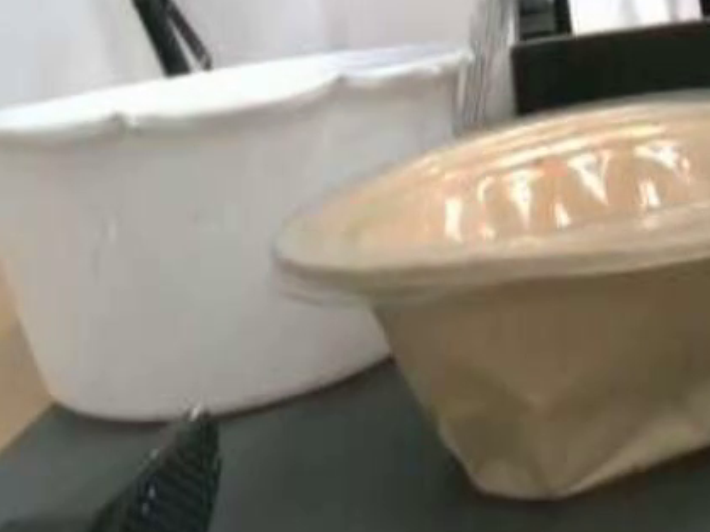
<question>Which of these is closer to the viewer: the spot at pixel (464,299) or the spot at pixel (60,152)? Reply in plain English.</question>
<answer>It looks like the spot at pixel (464,299) is nearer.</answer>
<question>Who's farther from the camera here, the spot at pixel (586,459) or the spot at pixel (157,500)? Reply in plain English.</question>
<answer>The spot at pixel (586,459) is further away.</answer>
<question>depth of the spot at pixel (128,218)
Reply in plain English.</question>
<answer>About 299mm.</answer>
<question>distance camera the spot at pixel (31,223)
Reply in plain English.</question>
<answer>Its depth is about 315mm.</answer>
<question>Compute the norm of the vector from the spot at pixel (60,152) to the spot at pixel (316,359). Reply in plain English.</question>
<answer>About 104mm apart.</answer>
<question>the depth at the spot at pixel (316,359)? Reply in plain English.</question>
<answer>325mm or so.</answer>
